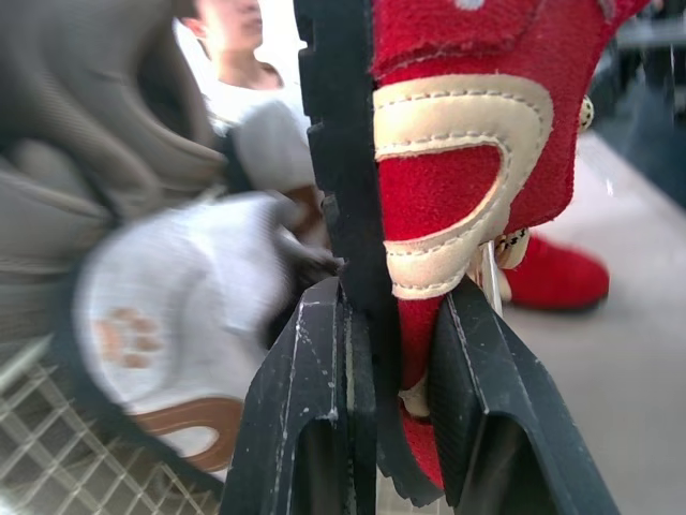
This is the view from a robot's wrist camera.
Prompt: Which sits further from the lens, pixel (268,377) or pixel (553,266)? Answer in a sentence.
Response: My answer is pixel (553,266).

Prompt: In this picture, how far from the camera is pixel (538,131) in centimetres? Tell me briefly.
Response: Close to 6.2 cm.

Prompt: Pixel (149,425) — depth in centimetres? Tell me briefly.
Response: 12.8 cm, roughly.

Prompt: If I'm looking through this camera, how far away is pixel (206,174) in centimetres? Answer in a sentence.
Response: It's about 21.1 cm away.

